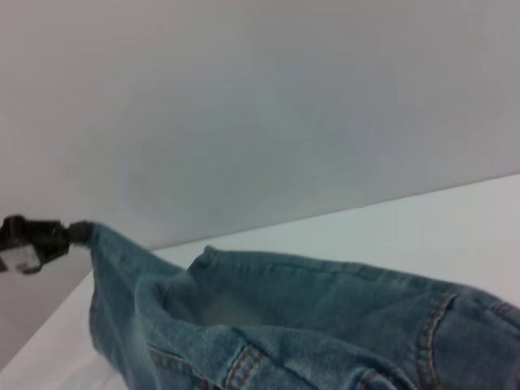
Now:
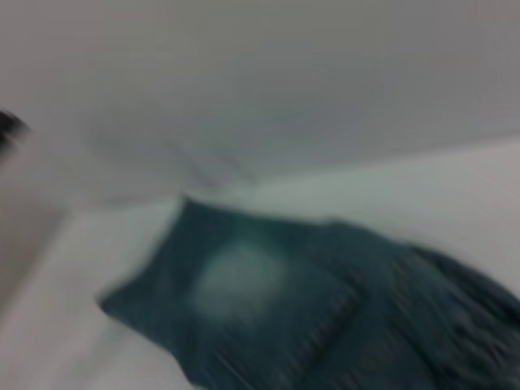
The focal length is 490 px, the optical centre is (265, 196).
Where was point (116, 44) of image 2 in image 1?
[179, 42]
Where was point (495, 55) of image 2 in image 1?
out of view
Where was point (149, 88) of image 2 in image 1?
[202, 96]
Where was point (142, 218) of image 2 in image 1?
[170, 260]
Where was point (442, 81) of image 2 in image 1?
[508, 86]
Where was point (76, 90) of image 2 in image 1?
[133, 100]
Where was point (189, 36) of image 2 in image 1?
[251, 29]
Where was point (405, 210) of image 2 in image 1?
[458, 237]
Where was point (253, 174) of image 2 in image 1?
[292, 211]
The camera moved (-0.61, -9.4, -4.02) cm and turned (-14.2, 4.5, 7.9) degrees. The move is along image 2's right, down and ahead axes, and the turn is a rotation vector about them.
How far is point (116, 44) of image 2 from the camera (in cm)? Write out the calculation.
Same point in image 1: (179, 42)
Lens distortion: small
Without the rotation = (179, 42) rotated by (14.2, -4.5, -7.9) degrees = (93, -92)
Disparity in y = -92 - 44 = -136 px
Pixels from centre = -92 - 196 = -288 px
Depth = (focal length * move down - pixels from centre * move ahead) / disparity = (490 * (-9.4) - (-288) * (-4.02)) / (-136) = (-4606 - 1157.76) / (-136) = -5763.76 / (-136) = 42.4 cm
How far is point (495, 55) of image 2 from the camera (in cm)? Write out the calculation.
Same point in image 1: out of view, so can't triangulate
Depth by eye ~ 32.5 cm
